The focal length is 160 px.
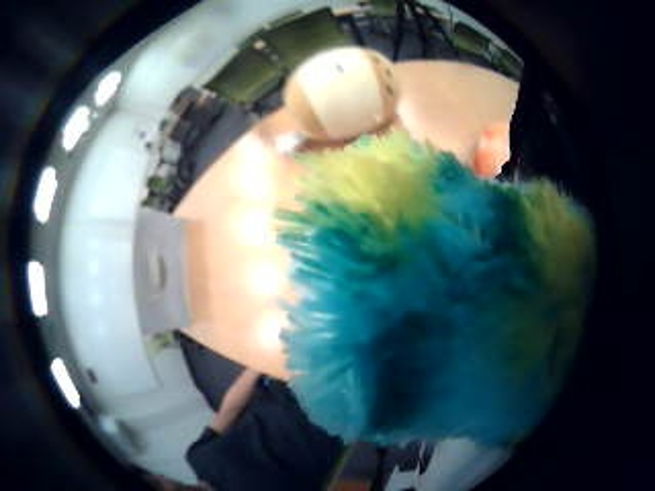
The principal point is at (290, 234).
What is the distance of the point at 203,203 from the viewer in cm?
36.3

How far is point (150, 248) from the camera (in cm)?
33.4

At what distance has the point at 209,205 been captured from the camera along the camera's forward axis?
1.129 feet
